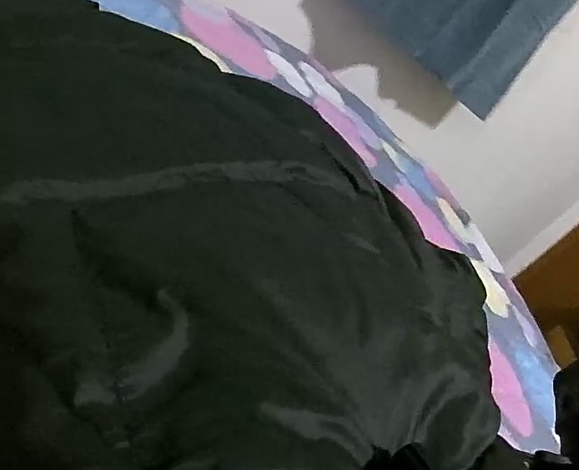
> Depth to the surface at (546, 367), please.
0.77 m
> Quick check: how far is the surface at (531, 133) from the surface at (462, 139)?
0.29 m
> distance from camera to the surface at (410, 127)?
1.27 m
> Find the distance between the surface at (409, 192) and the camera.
0.79 m
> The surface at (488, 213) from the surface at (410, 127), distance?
0.62 m
